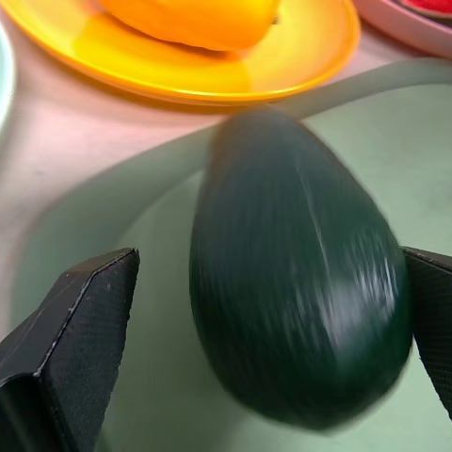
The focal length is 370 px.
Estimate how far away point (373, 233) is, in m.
0.085
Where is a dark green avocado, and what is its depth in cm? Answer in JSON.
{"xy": [294, 293], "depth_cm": 7.4}
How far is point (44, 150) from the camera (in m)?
0.152
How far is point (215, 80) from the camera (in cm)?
19.1
